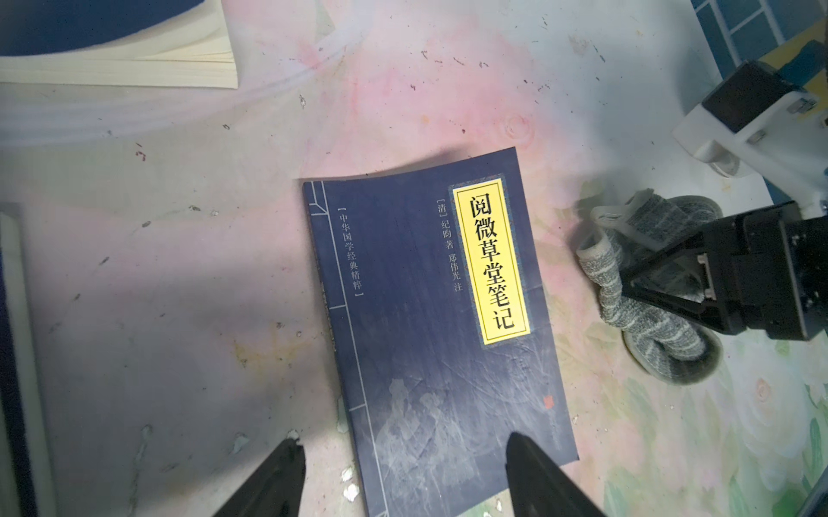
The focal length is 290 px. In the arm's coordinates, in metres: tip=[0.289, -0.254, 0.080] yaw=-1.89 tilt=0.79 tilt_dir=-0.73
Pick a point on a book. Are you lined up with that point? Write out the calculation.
Book: at (438, 334)
Going straight down, the gripper lands at: (361, 407)
Gap right in the image ≈ 0.043 m
Gap up in the image ≈ 0.034 m
Image right, in the arm's axes = (cos(yaw), sin(yaw)) = (cos(-1.89), sin(-1.89)) = (-0.314, -0.949)
Image up, in the arm's axes = (-sin(yaw), cos(yaw)) = (0.949, -0.314)
Move = gap right × image right + gap up × image up = 0.043 × (-0.314, -0.949) + 0.034 × (0.949, -0.314) = (0.019, -0.051) m
New position = tip + move = (0.289, -0.254) + (0.019, -0.051) = (0.308, -0.305) m
Length of the move = √(0.019² + (-0.051)²) = 0.054 m
Lined up (within 0.02 m)? 0.054 ≥ 0.02, so no
